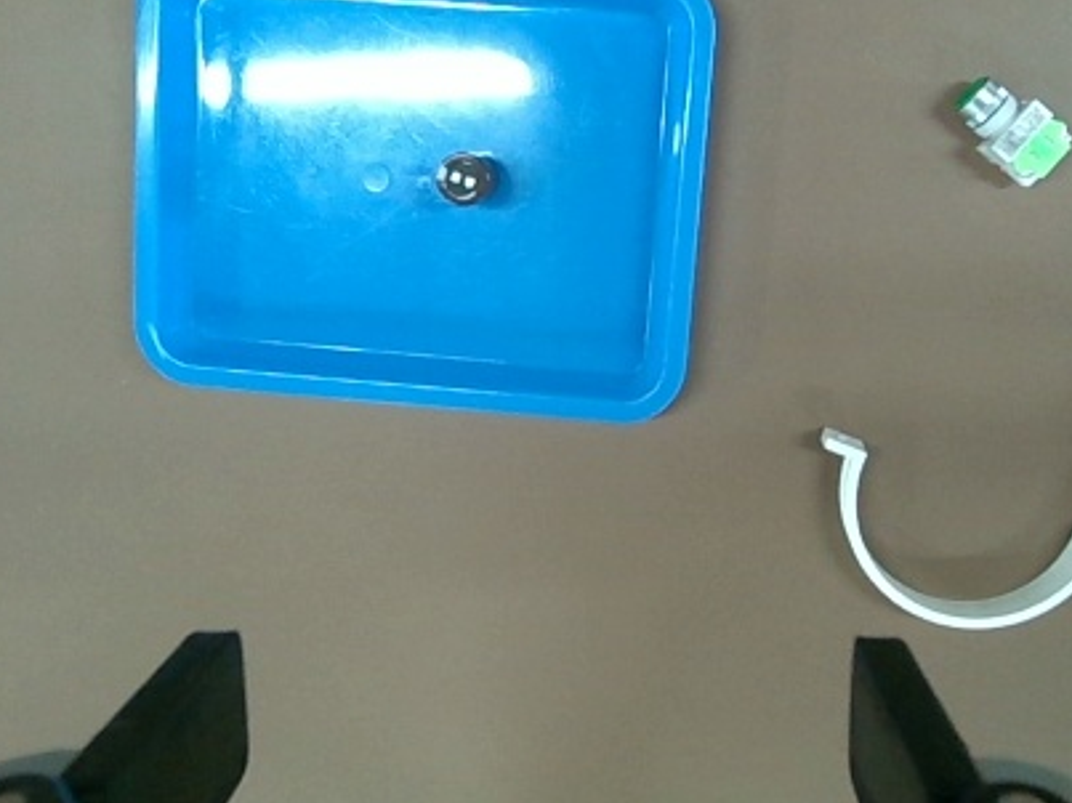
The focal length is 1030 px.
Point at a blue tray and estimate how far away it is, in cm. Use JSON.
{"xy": [317, 81], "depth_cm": 61.7}
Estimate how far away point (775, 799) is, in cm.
67.5
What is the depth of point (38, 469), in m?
0.663
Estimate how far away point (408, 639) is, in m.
0.669
